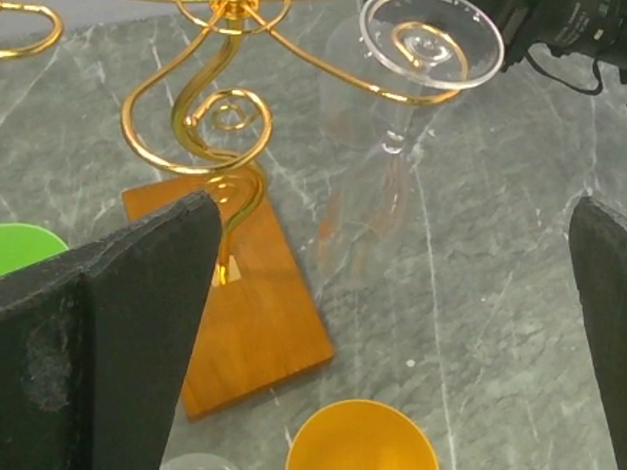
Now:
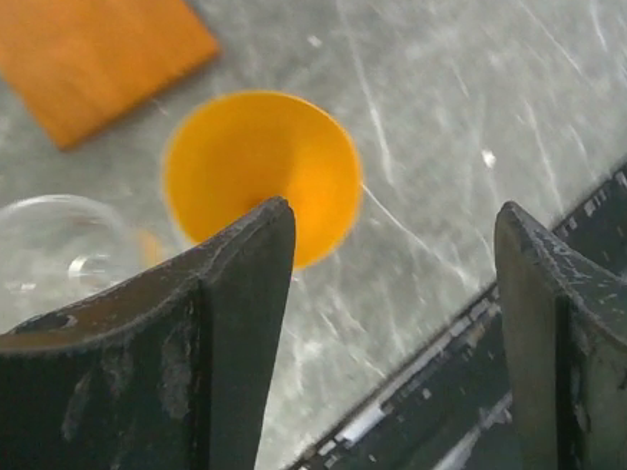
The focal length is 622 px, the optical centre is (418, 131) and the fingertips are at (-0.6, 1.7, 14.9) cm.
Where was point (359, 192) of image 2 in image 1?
out of view
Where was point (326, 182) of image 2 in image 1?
out of view
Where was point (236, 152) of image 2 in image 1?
[332, 453]
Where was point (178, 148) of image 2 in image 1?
[296, 442]
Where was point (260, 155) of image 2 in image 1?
[351, 459]
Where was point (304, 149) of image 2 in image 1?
[391, 460]
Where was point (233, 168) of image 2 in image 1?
[326, 465]
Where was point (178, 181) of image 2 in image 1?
[294, 467]
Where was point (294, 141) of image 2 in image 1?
[386, 452]
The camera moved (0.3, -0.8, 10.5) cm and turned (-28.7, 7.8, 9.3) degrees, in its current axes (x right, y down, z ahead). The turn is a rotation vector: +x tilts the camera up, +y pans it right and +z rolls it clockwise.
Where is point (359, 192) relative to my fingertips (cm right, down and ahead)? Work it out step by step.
Match in image 1: out of view, so can't triangulate
Estimated depth ~ 29.9 cm
Right of the camera = (x - centre x) * depth / focal length = (359 - 418) * 29.9 / 622 = -2.8 cm
Down from the camera = (y - centre y) * depth / focal length = (192 - 131) * 29.9 / 622 = 2.9 cm
From the fingertips = (right, down, depth) - fingertips = (-2.8, 2.9, 29.9) - (-0.6, 1.7, 14.9) = (-2.2, 1.2, 15.0) cm
Between the fingers? no
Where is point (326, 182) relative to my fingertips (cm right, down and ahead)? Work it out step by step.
Match in image 1: out of view, so can't triangulate
Estimated depth ~ 32.1 cm
Right of the camera = (x - centre x) * depth / focal length = (326 - 418) * 32.1 / 622 = -4.7 cm
Down from the camera = (y - centre y) * depth / focal length = (182 - 131) * 32.1 / 622 = 2.6 cm
From the fingertips = (right, down, depth) - fingertips = (-4.7, 2.6, 32.1) - (-0.6, 1.7, 14.9) = (-4.1, 0.9, 17.2) cm
Between the fingers? no
